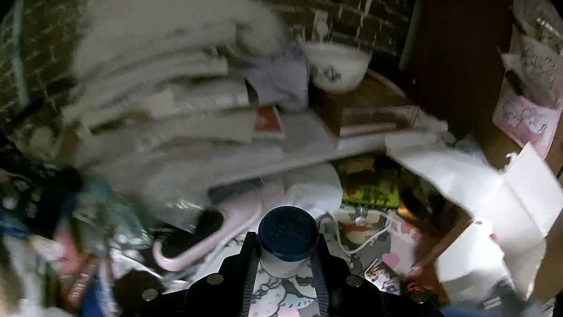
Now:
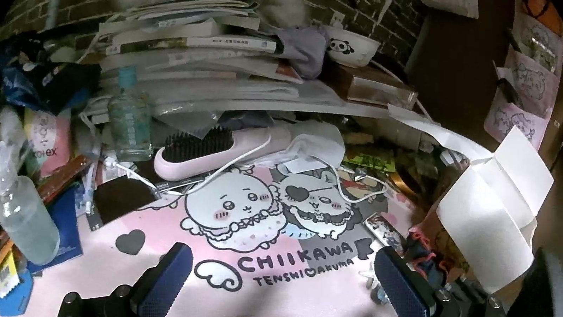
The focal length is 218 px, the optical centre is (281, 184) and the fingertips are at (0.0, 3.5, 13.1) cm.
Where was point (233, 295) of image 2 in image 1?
out of view
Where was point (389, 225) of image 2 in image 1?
[390, 270]
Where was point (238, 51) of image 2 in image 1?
[208, 112]
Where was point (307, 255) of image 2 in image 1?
out of view
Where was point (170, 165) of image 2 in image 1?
[169, 261]
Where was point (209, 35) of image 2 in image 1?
[173, 102]
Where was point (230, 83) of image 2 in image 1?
[207, 158]
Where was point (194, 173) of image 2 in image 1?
[194, 260]
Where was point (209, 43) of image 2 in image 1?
[176, 111]
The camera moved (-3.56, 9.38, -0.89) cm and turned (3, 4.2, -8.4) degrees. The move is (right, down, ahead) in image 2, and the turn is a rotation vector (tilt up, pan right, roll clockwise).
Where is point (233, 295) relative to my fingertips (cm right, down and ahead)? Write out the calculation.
Same point in image 1: out of view, so can't triangulate
Estimated depth ≈ 15.2 cm
Right of the camera ≈ -3.7 cm
Down from the camera ≈ 8.7 cm
Offset = (right, down, depth) - fingertips = (-3.7, 8.7, 15.2) - (0.0, 3.5, 13.1) = (-3.7, 5.2, 2.1) cm
Would closing now pinch that exact spot? no
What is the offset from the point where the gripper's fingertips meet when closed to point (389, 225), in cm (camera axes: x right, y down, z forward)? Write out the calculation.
Same point in image 1: (390, 270)
Lens distortion: too large to triangulate
Estimated depth ≈ 26.0 cm
Right of the camera ≈ 14.4 cm
Down from the camera ≈ 5.4 cm
Offset = (right, down, depth) - fingertips = (14.4, 5.4, 26.0) - (0.0, 3.5, 13.1) = (14.4, 1.9, 12.9) cm
Would closing now pinch that exact spot? no
